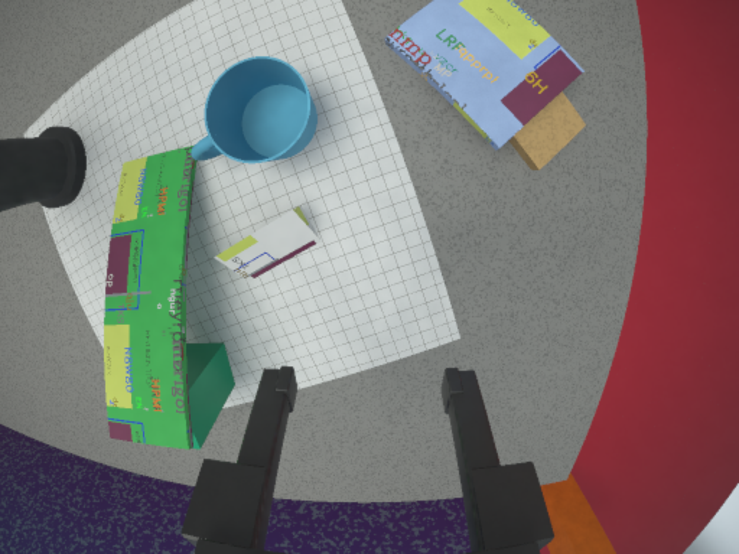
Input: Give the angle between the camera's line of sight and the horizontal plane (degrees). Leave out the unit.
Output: 73
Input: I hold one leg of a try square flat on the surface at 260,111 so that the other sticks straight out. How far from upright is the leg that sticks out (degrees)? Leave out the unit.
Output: 0
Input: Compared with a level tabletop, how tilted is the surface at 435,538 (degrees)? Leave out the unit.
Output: 90
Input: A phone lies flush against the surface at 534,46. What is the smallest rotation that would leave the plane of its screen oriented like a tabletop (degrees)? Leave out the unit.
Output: 10
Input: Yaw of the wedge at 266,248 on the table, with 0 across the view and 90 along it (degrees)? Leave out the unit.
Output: 28
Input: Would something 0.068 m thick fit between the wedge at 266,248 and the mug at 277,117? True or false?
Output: false
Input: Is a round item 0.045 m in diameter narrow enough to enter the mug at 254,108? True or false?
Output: true
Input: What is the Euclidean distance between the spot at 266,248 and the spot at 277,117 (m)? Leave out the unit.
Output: 0.113
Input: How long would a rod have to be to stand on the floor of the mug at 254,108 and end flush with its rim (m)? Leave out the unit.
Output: 0.065
